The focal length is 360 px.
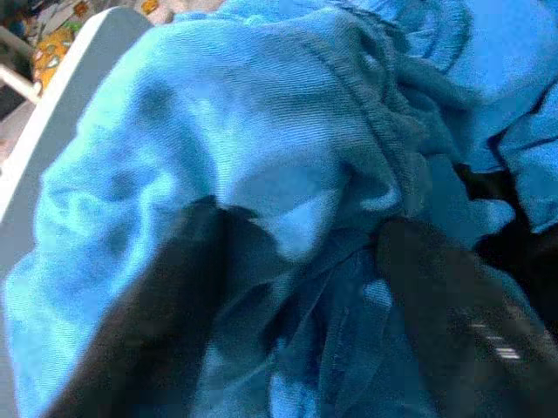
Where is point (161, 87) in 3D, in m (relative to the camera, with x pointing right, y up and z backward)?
(-0.030, 0.030, -0.087)

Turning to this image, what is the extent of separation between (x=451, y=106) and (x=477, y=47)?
3.4 cm

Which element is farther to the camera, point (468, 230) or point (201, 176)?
point (468, 230)

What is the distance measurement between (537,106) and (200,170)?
0.518ft

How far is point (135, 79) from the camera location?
87 mm

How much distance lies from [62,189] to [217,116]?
0.195 feet

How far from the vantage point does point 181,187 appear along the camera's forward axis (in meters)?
0.097

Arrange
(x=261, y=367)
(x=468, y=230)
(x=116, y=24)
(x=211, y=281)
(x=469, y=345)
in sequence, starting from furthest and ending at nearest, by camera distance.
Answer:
(x=116, y=24), (x=468, y=230), (x=261, y=367), (x=211, y=281), (x=469, y=345)

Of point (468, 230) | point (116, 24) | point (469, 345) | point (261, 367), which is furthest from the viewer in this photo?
point (116, 24)

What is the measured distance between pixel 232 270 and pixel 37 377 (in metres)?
0.078

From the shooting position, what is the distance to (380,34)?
0.360 feet

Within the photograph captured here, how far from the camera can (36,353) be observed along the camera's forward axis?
0.367 ft

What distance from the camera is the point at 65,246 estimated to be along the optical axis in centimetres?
10.9

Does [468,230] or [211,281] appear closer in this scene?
[211,281]

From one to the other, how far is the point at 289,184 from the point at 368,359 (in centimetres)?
5.7

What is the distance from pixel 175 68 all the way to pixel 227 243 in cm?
4.5

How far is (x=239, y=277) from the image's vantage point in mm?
94

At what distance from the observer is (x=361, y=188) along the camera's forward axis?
94 mm

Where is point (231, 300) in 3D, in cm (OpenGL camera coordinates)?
(-1.4, -2.5, -9.4)

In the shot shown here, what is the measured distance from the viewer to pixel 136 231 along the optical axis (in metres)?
0.106

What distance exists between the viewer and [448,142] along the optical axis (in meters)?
0.142

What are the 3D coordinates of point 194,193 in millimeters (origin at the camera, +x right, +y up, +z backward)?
(-24, 4, -97)

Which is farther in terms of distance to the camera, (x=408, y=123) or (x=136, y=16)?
(x=136, y=16)
